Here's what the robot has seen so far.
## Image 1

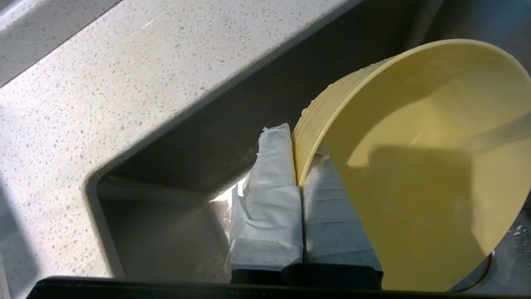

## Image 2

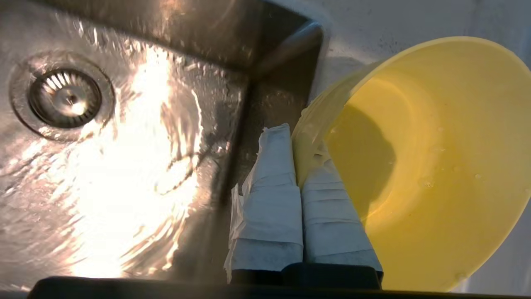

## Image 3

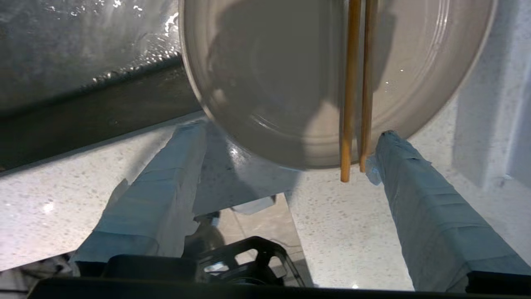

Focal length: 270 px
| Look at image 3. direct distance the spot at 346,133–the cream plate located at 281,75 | 7.0 centimeters |
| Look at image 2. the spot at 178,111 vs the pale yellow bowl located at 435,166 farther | The spot at 178,111 |
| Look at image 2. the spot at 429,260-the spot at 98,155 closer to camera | The spot at 429,260 |
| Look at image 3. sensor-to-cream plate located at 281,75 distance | 21.5 centimeters |
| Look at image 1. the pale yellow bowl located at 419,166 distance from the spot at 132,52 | 26.5 centimeters |
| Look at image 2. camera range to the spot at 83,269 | 37.1 centimeters |
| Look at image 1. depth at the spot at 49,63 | 27.4 centimeters |
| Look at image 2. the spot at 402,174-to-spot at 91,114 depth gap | 20.1 centimeters |
